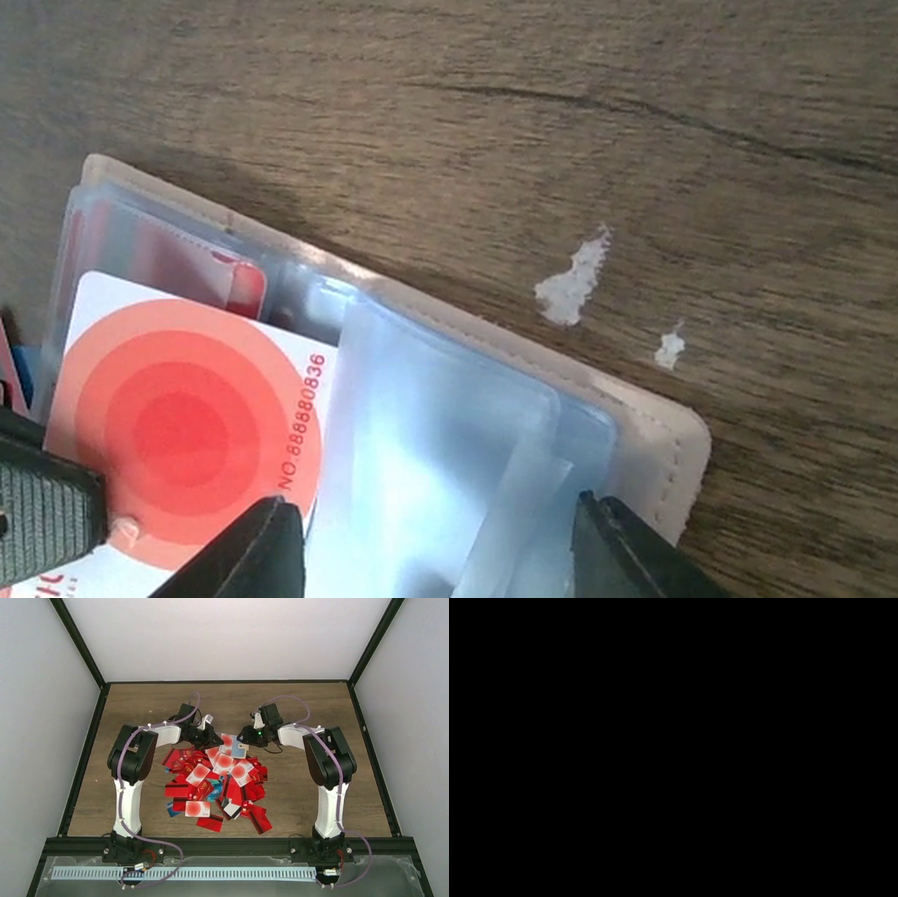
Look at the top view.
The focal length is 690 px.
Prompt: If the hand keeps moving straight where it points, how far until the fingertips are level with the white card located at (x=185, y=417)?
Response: 0.03 m

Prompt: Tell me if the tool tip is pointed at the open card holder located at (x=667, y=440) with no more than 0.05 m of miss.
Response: Yep

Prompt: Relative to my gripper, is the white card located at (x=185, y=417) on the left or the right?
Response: Left

